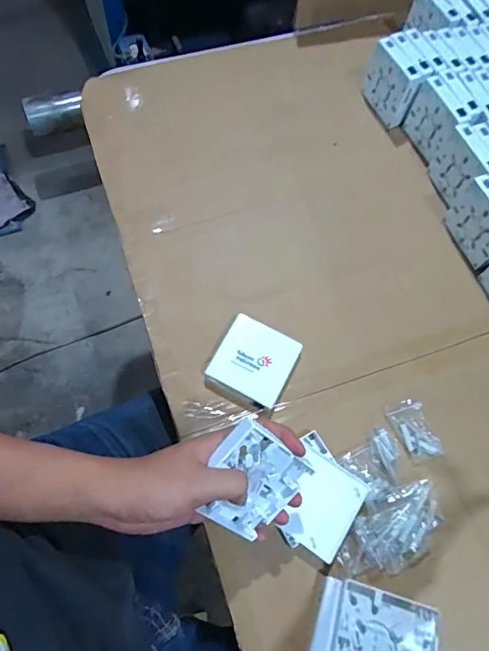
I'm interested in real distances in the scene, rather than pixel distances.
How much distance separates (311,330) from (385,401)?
0.402 ft

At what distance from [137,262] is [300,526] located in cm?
36.3

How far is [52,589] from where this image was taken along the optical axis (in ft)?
1.115

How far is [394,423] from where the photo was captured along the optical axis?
1.708 feet

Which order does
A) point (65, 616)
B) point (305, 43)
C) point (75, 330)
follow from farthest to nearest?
point (75, 330) → point (305, 43) → point (65, 616)

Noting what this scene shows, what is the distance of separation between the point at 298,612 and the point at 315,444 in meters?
0.159

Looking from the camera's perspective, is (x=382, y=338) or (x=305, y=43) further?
(x=305, y=43)

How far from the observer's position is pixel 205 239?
0.620 metres

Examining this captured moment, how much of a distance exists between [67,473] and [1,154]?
1597 millimetres

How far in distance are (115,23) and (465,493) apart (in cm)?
161.5

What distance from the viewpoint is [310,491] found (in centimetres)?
47.5

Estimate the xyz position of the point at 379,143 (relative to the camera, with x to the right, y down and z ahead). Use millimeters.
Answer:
(201, -272, 692)

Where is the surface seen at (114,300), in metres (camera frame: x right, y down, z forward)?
(-0.386, -0.073, 1.343)

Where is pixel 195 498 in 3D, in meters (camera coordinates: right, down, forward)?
(-0.036, 0.129, 0.342)

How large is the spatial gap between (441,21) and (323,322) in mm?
498

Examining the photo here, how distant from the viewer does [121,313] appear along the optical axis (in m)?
1.331

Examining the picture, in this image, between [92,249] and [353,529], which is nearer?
[353,529]

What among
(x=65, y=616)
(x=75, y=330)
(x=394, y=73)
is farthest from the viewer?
(x=75, y=330)

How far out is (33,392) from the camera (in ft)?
4.012

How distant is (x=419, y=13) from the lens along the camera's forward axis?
0.705 metres

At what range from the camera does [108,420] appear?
1.808 ft

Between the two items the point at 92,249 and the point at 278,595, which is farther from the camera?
the point at 92,249

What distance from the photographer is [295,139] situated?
26.74 inches
